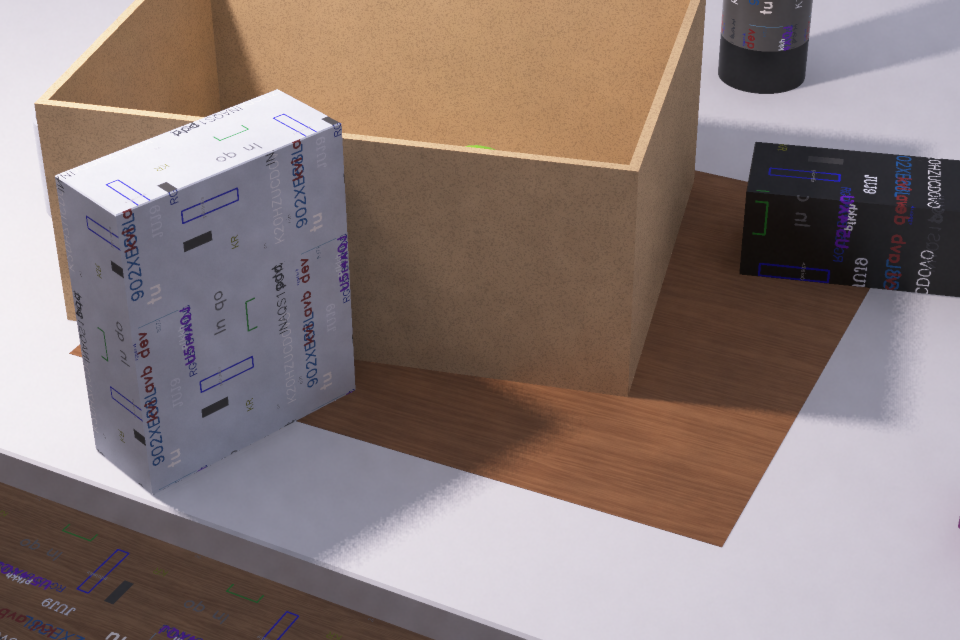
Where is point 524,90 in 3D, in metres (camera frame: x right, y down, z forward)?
(0.035, -0.180, 1.455)

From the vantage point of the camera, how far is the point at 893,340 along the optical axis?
4.204 feet

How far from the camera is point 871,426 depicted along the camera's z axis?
1.199m

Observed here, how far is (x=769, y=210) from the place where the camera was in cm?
131.8

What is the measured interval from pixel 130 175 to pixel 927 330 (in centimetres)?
56.6

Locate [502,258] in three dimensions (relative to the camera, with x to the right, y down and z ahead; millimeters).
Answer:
(14, -39, 1191)

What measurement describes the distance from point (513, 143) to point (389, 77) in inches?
4.40

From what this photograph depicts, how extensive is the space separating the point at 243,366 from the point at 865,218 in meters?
0.457

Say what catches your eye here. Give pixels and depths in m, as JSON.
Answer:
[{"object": "box", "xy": [210, 285], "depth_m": 1.104}]

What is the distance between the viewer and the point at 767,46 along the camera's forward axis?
157.2cm

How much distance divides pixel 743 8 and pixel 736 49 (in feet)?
0.129

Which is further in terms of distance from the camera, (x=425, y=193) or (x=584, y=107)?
(x=584, y=107)

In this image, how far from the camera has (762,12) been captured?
61.25 inches

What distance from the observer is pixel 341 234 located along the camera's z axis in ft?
3.818

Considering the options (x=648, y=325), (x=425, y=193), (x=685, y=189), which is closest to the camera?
(x=425, y=193)

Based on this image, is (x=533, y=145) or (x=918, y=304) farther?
(x=533, y=145)

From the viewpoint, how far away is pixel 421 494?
1144mm

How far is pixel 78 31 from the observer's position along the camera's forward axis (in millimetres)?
1711
